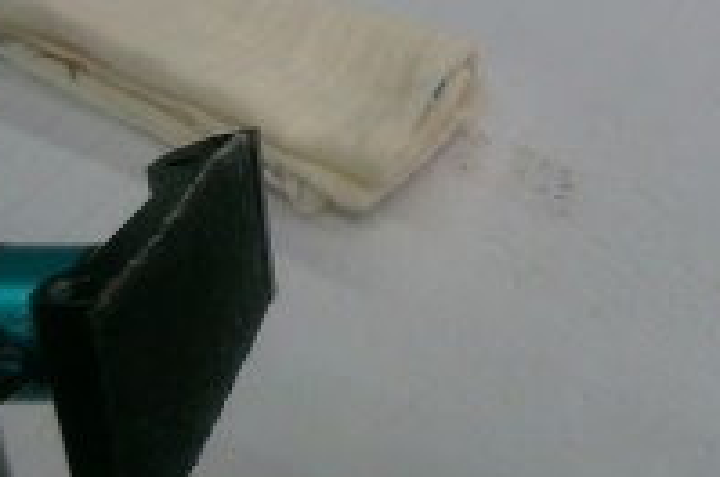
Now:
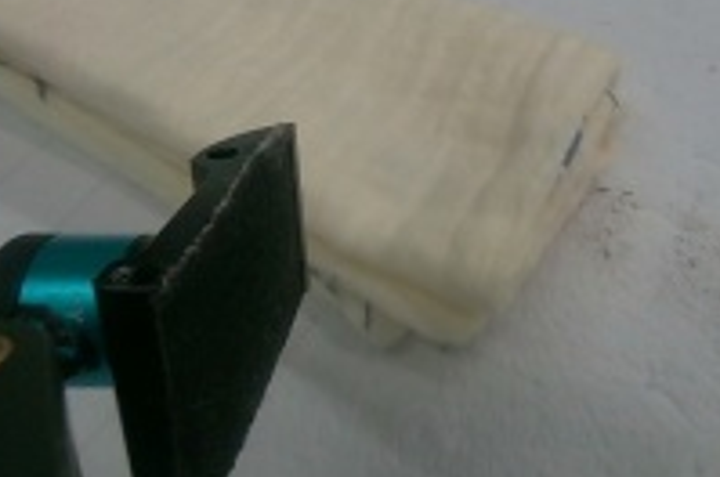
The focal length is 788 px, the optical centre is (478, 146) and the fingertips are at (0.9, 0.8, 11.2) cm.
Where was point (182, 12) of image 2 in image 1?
[185, 16]
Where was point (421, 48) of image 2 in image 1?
[346, 39]
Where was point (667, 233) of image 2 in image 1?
[507, 157]
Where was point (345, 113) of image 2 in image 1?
[295, 76]
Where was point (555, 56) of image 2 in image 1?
[432, 42]
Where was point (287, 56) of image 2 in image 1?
[257, 43]
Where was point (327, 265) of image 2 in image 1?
[274, 156]
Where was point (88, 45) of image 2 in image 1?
[123, 28]
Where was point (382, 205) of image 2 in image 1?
[315, 122]
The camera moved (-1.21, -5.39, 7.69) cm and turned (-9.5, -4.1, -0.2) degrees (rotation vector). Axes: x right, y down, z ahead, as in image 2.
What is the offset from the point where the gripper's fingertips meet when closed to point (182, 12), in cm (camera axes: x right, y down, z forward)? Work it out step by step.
Same point in image 1: (185, 16)
Lens distortion: small
With the camera's turn undone = (185, 16) rotated by (9.5, 4.1, 0.2) degrees = (238, -119)
Parallax in y = -119 - 12 = -131 px
Pixels from centre = -119 - 146 = -265 px
Depth = (focal length × move down - pixels from centre × move ahead) / parallax = (788 × (-5.39) - (-265) × 7.69) / (-131) = (-4247.32 - (-2037.85)) / (-131) = -2209.47 / (-131) = 16.9 cm
Right of the camera = (x - centre x) × depth / focal length = (182 - 478) × 16.9 / 788 = -6.3 cm
Down from the camera = (y - centre y) × depth / focal length = (12 - 146) × 16.9 / 788 = -2.9 cm
From the fingertips = (right, down, depth) - fingertips = (-6.3, -2.9, 16.9) - (0.9, 0.8, 11.2) = (-7.2, -3.7, 5.7) cm
Between the fingers? no
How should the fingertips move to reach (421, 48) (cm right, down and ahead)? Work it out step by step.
Same point in image 1: (346, 39)
Lens distortion: small
With the camera's turn undone = (346, 39) rotated by (9.5, 4.1, 0.2) degrees = (400, -97)
Parallax in y = -97 - 48 = -145 px
Pixels from centre = -97 - 146 = -243 px
Depth = (focal length × move down - pixels from centre × move ahead) / parallax = (788 × (-5.39) - (-243) × 7.69) / (-145) = (-4247.32 - (-1868.67)) / (-145) = -2378.65 / (-145) = 16.4 cm
Right of the camera = (x - centre x) × depth / focal length = (421 - 478) × 16.4 / 788 = -1.2 cm
Down from the camera = (y - centre y) × depth / focal length = (48 - 146) × 16.4 / 788 = -2.0 cm
From the fingertips = (right, down, depth) - fingertips = (-1.2, -2.0, 16.4) - (0.9, 0.8, 11.2) = (-2.1, -2.8, 5.2) cm
Between the fingers? no
